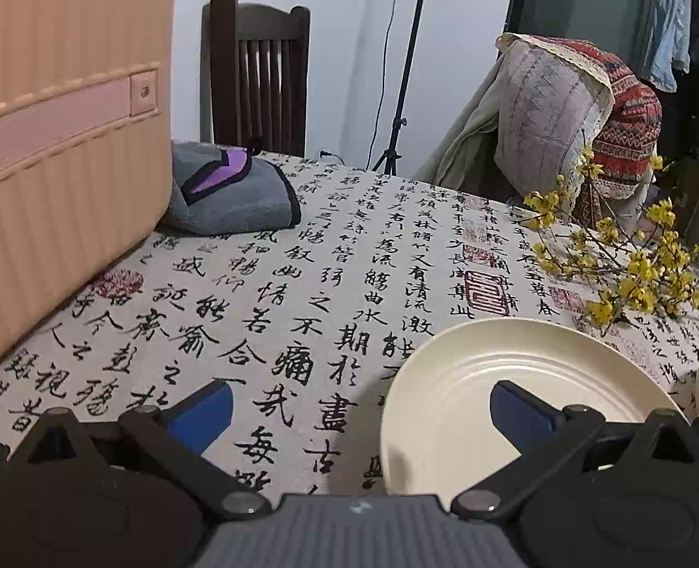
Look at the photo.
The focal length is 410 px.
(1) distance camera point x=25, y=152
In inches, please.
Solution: 6.1
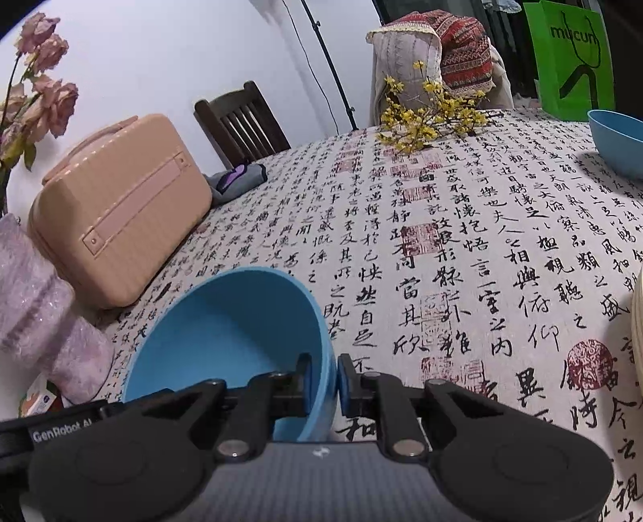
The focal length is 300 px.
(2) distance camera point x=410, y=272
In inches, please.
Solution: 10.0
